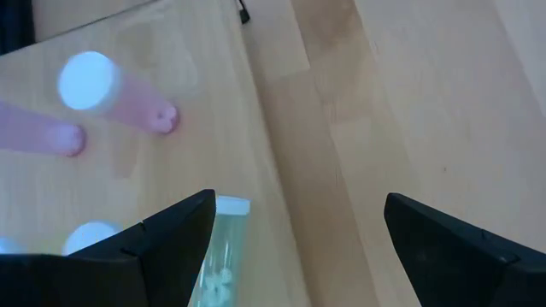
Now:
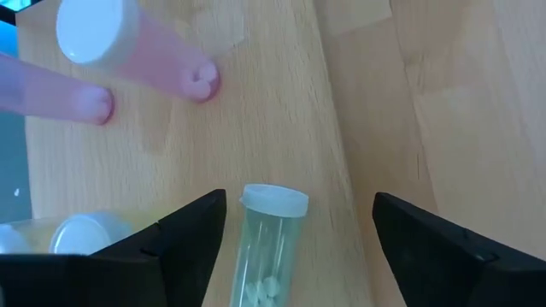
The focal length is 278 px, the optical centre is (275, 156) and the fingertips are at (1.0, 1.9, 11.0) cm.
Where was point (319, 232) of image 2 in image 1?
[259, 227]
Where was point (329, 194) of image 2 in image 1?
[266, 200]
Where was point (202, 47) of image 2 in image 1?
[164, 92]
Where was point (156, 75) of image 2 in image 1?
[131, 116]
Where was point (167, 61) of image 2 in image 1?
[140, 106]
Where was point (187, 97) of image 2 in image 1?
[153, 131]
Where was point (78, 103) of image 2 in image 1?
[53, 138]
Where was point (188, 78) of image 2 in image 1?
[154, 116]
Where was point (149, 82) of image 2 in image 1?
[124, 121]
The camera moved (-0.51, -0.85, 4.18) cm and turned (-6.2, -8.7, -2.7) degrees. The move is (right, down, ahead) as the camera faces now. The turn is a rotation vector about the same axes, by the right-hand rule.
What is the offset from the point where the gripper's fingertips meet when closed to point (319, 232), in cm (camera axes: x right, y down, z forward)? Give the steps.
Same point in image 1: (259, 227)
Lens distortion: small
With the camera's turn undone = (259, 227) rotated by (6.2, 8.7, 2.7) degrees = (299, 196)
Shift in y = 196 - 232 = -36 px
Pixels from centre = 196 - 156 = 40 px
Depth = (focal length * move down - pixels from centre * move ahead) / shift = (278 * (-0.85) - 40 * 4.18) / (-36) = (-236.3 - 167.2) / (-36) = -403.5 / (-36) = 11.2 cm
Right of the camera = (x - centre x) * depth / focal length = (319 - 275) * 11.2 / 278 = 1.8 cm
Down from the camera = (y - centre y) * depth / focal length = (232 - 156) * 11.2 / 278 = 3.1 cm
Offset = (right, down, depth) - fingertips = (1.8, 3.1, 11.2) - (1.0, 1.9, 11.0) = (0.8, 1.2, 0.2) cm
Would closing now pinch that exact spot? maybe
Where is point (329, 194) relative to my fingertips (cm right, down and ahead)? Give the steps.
Same point in image 1: (266, 200)
Lens distortion: small
With the camera's turn undone = (266, 200) rotated by (6.2, 8.7, 2.7) degrees = (307, 170)
Shift in y = 170 - 194 = -24 px
Pixels from centre = 170 - 156 = 14 px
Depth = (focal length * move down - pixels from centre * move ahead) / shift = (278 * (-0.85) - 14 * 4.18) / (-24) = (-236.3 - 58.52) / (-24) = -294.82 / (-24) = 12.3 cm
Right of the camera = (x - centre x) * depth / focal length = (329 - 275) * 12.3 / 278 = 2.4 cm
Down from the camera = (y - centre y) * depth / focal length = (194 - 156) * 12.3 / 278 = 1.7 cm
Offset = (right, down, depth) - fingertips = (2.4, 1.7, 12.3) - (1.0, 1.9, 11.0) = (1.4, -0.2, 1.3) cm
Would closing now pinch that exact spot? maybe
